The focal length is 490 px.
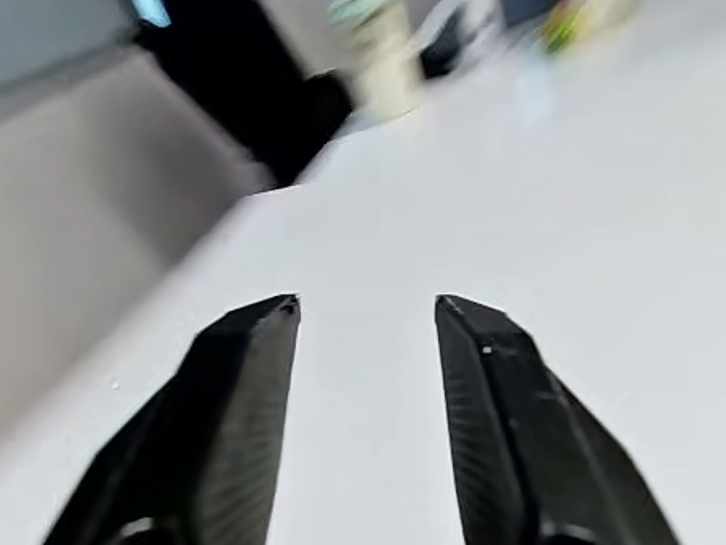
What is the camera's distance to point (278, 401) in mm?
85

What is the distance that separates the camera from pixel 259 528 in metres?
0.069

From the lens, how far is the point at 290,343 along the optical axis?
3.74 inches

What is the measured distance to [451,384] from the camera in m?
0.084
